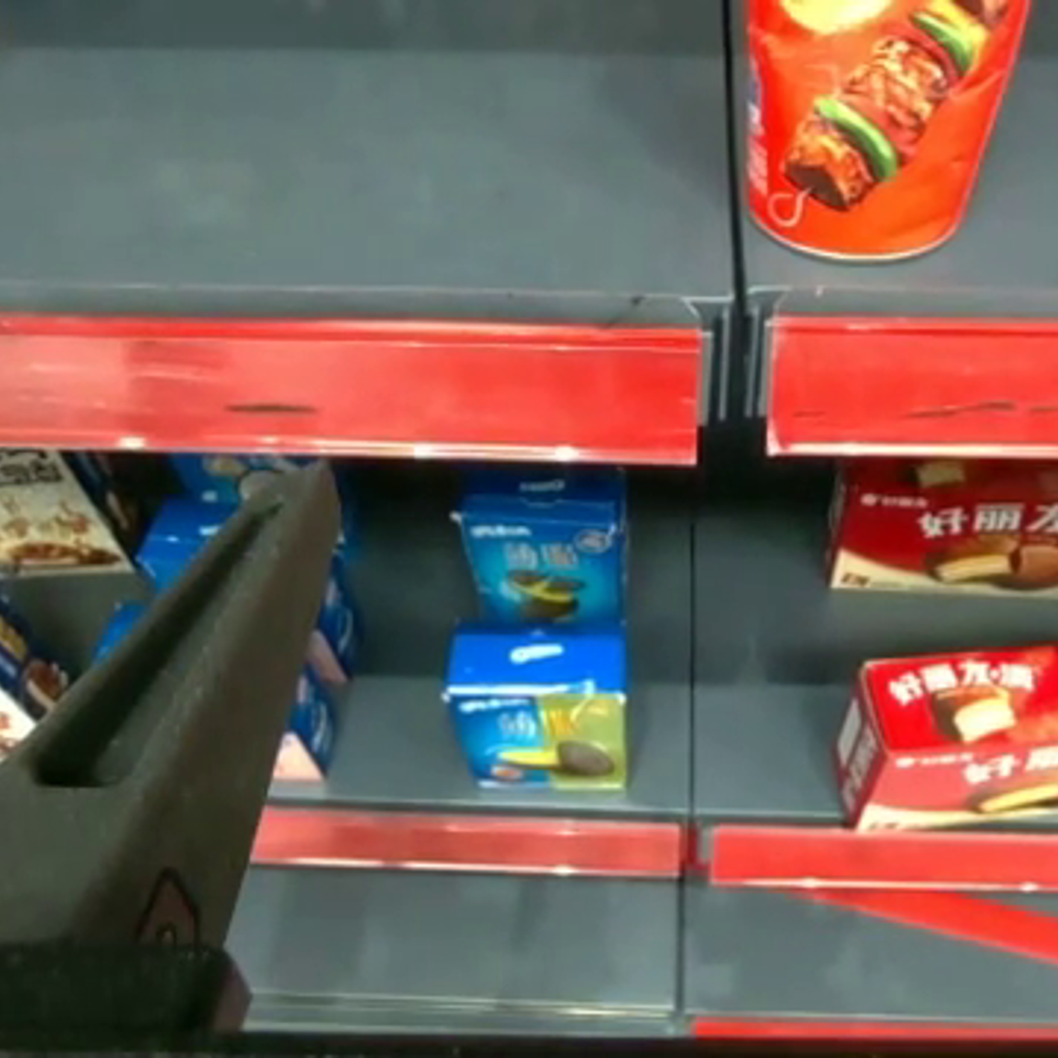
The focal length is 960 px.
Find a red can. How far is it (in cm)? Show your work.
Pixel: (883, 119)
Edge pixels: (750, 130), (991, 130)
Apparent size = 991 - 750 = 241 px
Real size: about 6.4 cm
Depth = focal length * real size / apparent size = 960 * 6.4 / 241 = 25.5 cm
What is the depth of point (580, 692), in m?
0.51
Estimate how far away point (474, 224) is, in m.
0.29
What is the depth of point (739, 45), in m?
0.36
